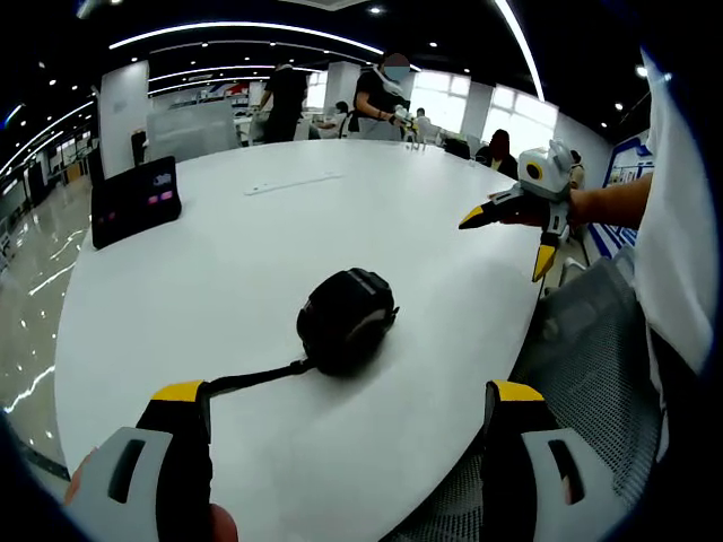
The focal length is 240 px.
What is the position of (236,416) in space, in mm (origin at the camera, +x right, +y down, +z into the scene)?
(-102, 122, 160)

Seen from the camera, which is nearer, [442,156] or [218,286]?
[218,286]

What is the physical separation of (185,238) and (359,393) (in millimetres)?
372

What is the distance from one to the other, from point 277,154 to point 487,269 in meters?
0.843

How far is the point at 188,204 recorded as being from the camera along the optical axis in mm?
438

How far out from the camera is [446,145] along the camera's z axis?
5.456 feet

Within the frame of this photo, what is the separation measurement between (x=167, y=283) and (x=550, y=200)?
549 mm

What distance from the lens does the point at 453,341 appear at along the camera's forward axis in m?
0.255

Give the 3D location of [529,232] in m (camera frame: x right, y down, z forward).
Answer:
(0.539, -0.131, 0.589)

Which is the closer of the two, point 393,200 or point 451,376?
point 451,376

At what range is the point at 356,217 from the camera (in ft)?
1.497

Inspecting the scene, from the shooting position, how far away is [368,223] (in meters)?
0.447

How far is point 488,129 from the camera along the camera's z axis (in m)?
4.019

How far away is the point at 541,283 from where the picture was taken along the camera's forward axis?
37.6 centimetres

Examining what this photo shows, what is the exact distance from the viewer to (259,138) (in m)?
2.297

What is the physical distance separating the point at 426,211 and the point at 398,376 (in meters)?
0.421

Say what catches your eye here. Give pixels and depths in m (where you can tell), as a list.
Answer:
- dark tablet [137, 202]
- tape measure [348, 320]: 0.171 m

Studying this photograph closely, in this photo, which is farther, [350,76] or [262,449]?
[350,76]
